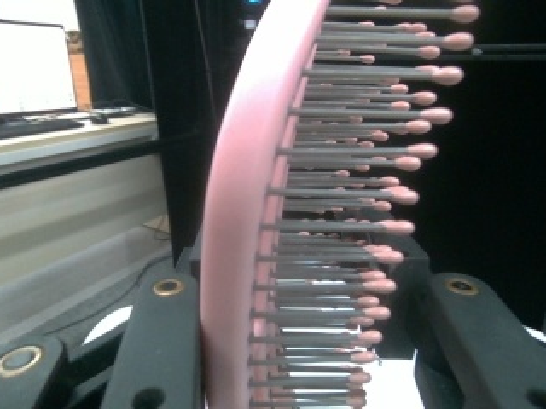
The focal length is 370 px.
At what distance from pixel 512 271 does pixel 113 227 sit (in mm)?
1493

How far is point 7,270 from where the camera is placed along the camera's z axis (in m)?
1.279

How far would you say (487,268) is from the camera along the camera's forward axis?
1.063m

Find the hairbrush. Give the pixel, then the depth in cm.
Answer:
(238, 222), 5.9 cm

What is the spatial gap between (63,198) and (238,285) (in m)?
1.556

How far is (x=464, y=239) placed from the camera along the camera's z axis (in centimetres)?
106.4

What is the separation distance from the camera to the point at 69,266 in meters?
1.557

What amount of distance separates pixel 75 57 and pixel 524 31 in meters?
1.963

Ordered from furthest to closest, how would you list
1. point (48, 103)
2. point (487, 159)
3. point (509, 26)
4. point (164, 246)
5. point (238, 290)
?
point (164, 246) → point (48, 103) → point (487, 159) → point (509, 26) → point (238, 290)

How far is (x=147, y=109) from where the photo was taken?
1867 mm

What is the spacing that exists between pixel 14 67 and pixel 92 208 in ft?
2.039

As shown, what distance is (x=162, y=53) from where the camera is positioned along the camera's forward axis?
120.6cm

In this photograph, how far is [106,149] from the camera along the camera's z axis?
44.25 inches

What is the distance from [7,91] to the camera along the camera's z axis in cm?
139.3

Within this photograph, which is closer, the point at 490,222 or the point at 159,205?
the point at 490,222

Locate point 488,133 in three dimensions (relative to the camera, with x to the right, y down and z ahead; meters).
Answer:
(0.549, -0.181, 0.962)

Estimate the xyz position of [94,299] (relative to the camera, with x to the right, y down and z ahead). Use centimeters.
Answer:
(-80.9, 42.9, 164.1)

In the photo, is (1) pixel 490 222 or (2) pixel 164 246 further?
(2) pixel 164 246
